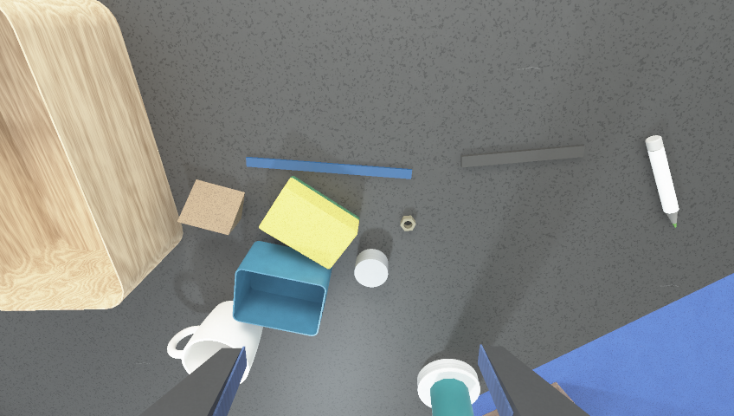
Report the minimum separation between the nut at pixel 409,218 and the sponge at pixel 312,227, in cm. Around 4.9 centimetres
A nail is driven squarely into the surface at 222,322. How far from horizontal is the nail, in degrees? Around 3°
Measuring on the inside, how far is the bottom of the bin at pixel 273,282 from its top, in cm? Around 6.0 centimetres
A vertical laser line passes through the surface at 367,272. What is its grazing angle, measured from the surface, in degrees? Around 90°
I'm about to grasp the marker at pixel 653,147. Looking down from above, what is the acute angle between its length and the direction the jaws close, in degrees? Around 61°
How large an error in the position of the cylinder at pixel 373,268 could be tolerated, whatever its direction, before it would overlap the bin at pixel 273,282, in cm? Around 2.9 centimetres
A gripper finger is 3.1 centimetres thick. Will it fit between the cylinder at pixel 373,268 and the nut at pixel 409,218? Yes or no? Yes
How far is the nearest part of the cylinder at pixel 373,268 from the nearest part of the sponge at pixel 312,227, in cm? Around 2.7 centimetres
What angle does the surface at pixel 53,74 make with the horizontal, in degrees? Around 90°
